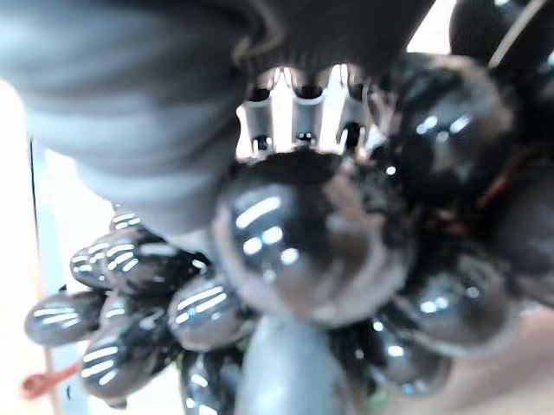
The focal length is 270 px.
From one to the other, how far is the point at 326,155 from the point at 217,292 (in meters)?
0.048

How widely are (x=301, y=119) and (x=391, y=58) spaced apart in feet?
0.171

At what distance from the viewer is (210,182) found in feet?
0.199

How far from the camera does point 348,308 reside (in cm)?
6.3

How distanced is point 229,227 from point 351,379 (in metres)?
0.054

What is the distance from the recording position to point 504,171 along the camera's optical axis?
61 mm

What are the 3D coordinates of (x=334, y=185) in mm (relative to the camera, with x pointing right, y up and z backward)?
(15, 8, -57)

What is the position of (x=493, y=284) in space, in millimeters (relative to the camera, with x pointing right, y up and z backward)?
(51, -14, -60)

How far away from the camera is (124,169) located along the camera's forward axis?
0.054 m

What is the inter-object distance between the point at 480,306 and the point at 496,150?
0.034 metres

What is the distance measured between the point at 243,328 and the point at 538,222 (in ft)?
0.237

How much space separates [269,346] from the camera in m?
0.074

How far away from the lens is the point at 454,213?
0.229ft

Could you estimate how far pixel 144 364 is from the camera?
3.25 inches

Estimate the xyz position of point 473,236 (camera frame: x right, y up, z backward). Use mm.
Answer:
(51, -4, -67)

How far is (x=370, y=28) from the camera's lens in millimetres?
60

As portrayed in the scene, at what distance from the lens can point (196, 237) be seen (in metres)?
0.072

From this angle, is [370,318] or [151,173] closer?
[151,173]
